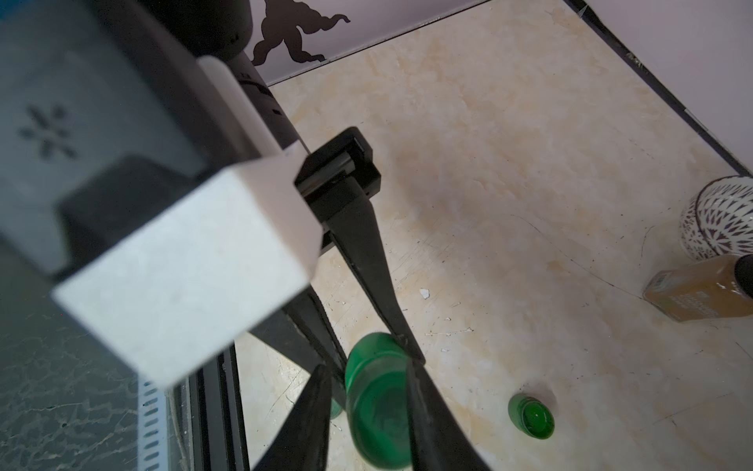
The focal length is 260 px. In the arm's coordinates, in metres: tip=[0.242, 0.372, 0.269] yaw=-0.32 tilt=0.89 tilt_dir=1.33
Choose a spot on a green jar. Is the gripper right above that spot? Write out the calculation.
Green jar: at (377, 360)
Going straight down, the gripper lands at: (386, 360)
Error right in the image ≈ 0.003 m
Error up in the image ≈ 0.004 m
Image right, in the arm's axes = (cos(yaw), sin(yaw)) = (cos(-0.32), sin(-0.32)) = (0.949, -0.315)
Image up, in the arm's axes = (-sin(yaw), cos(yaw)) = (0.315, 0.949)
Move = error right × image right + error up × image up = 0.003 × (0.949, -0.315) + 0.004 × (0.315, 0.949) = (0.004, 0.003) m
Target = tip + move = (0.242, 0.372) + (0.004, 0.003) = (0.246, 0.375) m
Distance to move = √(0.004² + 0.003²) = 0.005 m
Lined up (within 0.02 m)? 0.005 < 0.02, so yes
